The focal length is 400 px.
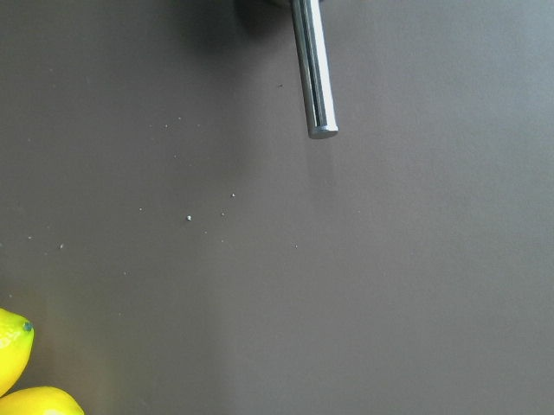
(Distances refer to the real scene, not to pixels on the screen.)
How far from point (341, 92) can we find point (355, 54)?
0.029 meters

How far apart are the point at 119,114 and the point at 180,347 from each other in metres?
0.179

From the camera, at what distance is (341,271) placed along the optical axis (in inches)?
11.77

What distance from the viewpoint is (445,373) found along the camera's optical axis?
0.301 metres

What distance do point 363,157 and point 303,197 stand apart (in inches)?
2.12

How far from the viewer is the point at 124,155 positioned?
297 mm

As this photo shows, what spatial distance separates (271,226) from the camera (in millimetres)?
298

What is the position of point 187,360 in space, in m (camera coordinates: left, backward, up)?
(0.068, -0.301, -0.116)

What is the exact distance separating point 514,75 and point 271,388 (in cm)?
29.6

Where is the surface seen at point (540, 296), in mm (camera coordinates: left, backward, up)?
(-197, -299, -68)

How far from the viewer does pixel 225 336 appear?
0.300 metres

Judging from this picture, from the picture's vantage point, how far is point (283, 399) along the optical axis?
0.988ft

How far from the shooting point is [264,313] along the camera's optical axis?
30.0cm

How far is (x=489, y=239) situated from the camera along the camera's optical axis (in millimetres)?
298

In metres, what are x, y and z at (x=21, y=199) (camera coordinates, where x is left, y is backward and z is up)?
(0.191, -0.298, 0.005)

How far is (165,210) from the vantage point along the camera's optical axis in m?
0.298

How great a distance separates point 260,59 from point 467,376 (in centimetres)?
28.4

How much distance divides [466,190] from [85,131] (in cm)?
28.6
